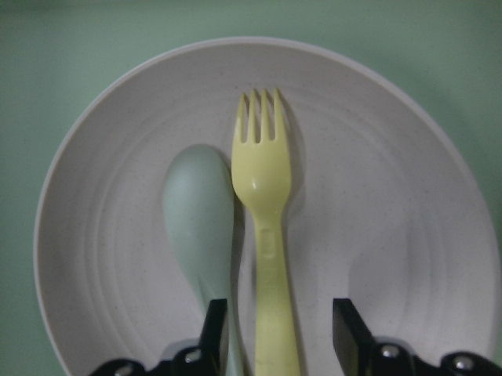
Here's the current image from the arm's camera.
### How should I move — left/right, up/down — so the gripper aims at the slim pale-yellow plastic fork? No need to be exact.
1 cm to the left, 7 cm up

### How should I move — left/right, up/down — so the gripper aims at the spoon? No need to be exact.
4 cm to the left, 6 cm up

### How should I move — left/right, up/down — so the gripper aims at the round off-white plate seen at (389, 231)? No need to be exact.
5 cm to the right, 4 cm up

### how far in front of the tool tip is the spoon, along the approach
No need to be exact.
roughly 1 cm

### Need depth of the slim pale-yellow plastic fork from the camera. No need to be exact.
roughly 16 cm

